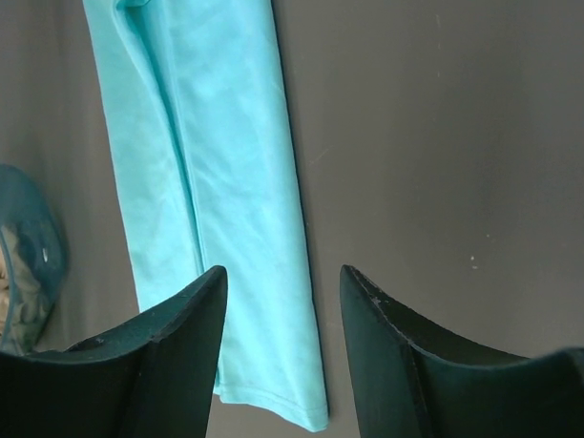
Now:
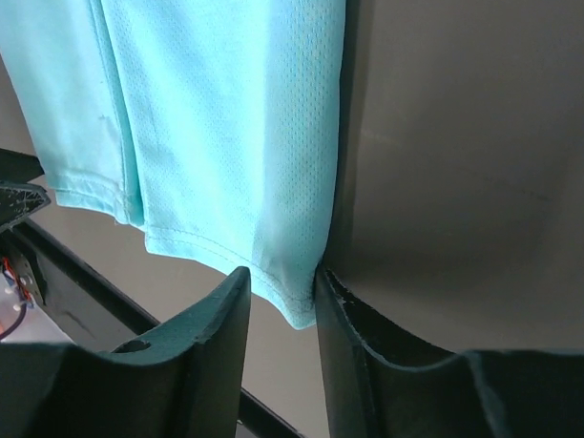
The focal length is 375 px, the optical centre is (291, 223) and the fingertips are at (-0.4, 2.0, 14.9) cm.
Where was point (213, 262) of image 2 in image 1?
[261, 403]
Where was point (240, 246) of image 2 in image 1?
[276, 388]
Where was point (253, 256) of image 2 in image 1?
[284, 392]
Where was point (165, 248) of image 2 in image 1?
[233, 398]
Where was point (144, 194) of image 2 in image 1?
[221, 365]
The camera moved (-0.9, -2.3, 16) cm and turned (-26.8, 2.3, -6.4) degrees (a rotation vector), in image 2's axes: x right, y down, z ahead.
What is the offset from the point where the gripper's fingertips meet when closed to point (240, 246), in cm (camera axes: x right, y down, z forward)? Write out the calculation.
Same point in image 1: (276, 388)
Lens distortion: too large to triangulate
Depth by eye ~ 16.3 cm
Right of the camera = (x - centre x) * depth / focal length = (240 - 291) * 16.3 / 375 = -2.2 cm
Down from the camera = (y - centre y) * depth / focal length = (246 - 223) * 16.3 / 375 = 1.0 cm
Offset = (right, down, depth) - fingertips = (-2.2, 1.0, 16.3) - (-0.4, 2.0, 14.9) = (-1.8, -1.0, 1.4) cm
Would closing now pinch that exact spot? no
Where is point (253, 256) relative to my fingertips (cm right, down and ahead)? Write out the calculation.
Same point in image 1: (284, 392)
Lens distortion: too large to triangulate
Depth by eye ~ 15.6 cm
Right of the camera = (x - centre x) * depth / focal length = (253 - 291) * 15.6 / 375 = -1.6 cm
Down from the camera = (y - centre y) * depth / focal length = (256 - 223) * 15.6 / 375 = 1.4 cm
Offset = (right, down, depth) - fingertips = (-1.6, 1.4, 15.6) - (-0.4, 2.0, 14.9) = (-1.2, -0.6, 0.7) cm
Would closing now pinch that exact spot? maybe
